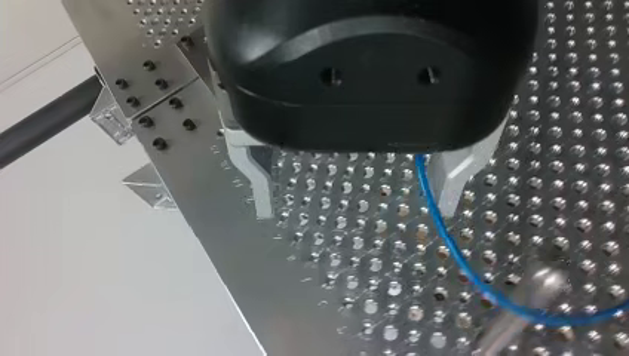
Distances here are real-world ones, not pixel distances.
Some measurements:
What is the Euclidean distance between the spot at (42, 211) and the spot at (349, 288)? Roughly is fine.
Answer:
~12 inches
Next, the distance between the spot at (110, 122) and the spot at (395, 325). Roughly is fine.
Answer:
~13 inches
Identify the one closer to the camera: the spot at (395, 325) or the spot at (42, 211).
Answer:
The spot at (395, 325)
